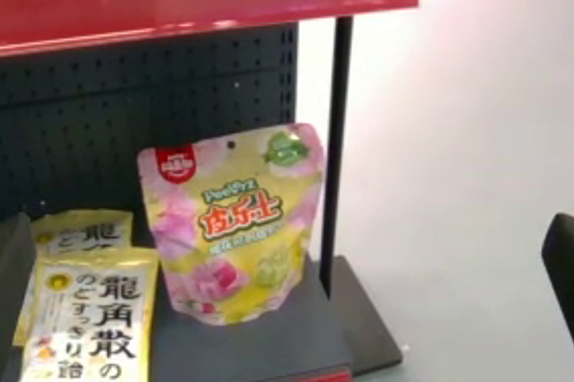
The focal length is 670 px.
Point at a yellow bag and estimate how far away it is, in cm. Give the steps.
Location: (85, 360)
Endpoints: (33, 322), (150, 332)
Size in pixels = √((150 - 33)² + (332 - 322)²) = 117 px
Real size ≈ 11.9 cm
Depth = focal length · real size / size in pixels = 670 · 11.9 / 117 = 68.1 cm
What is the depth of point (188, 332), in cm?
69.8
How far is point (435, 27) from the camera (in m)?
2.099
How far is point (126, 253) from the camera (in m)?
0.755
